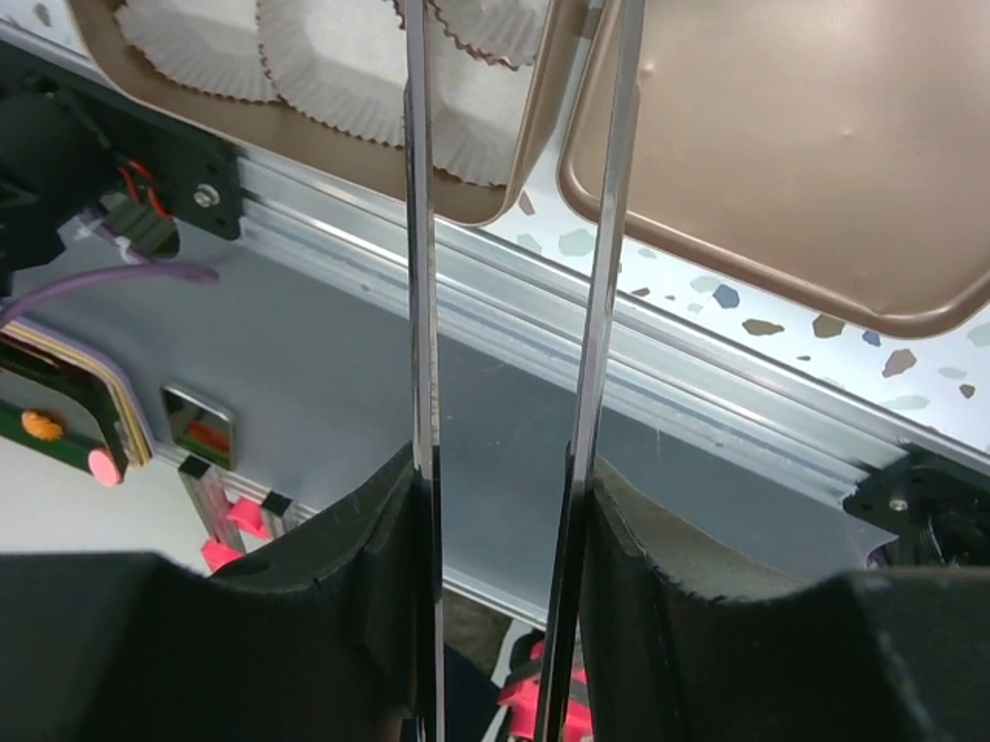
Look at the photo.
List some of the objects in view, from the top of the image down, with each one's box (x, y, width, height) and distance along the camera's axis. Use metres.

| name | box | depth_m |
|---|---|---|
| brown baking tray | [558, 0, 432, 337] | 0.231 |
| white paper baking cup | [116, 0, 161, 102] | 0.267 |
| white paper baking cup | [258, 0, 149, 145] | 0.262 |
| white paper baking cup | [430, 25, 102, 161] | 0.245 |
| red clamp | [226, 498, 45, 41] | 0.817 |
| red clamp | [201, 539, 42, 33] | 0.924 |

